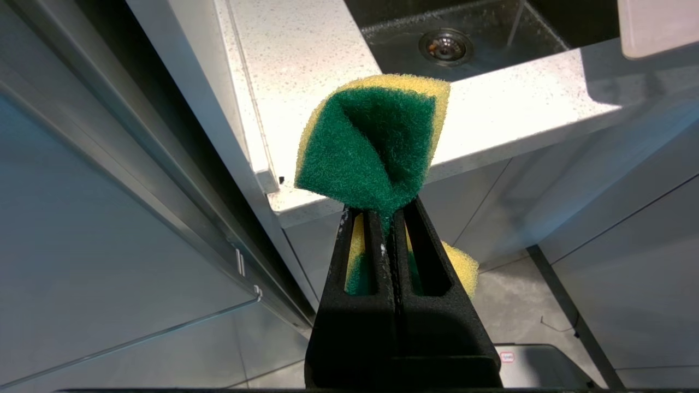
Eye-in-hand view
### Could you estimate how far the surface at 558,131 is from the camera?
About 39.0cm

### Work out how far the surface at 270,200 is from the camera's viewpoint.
About 35.2cm

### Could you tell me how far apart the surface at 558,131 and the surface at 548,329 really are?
About 95.0cm

